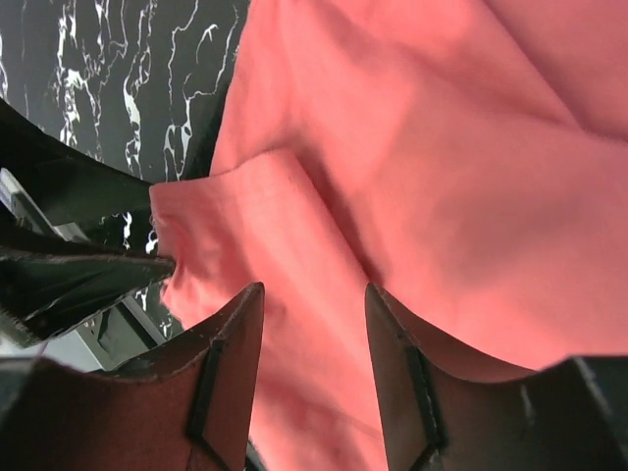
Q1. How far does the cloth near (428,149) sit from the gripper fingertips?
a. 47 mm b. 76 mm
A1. b

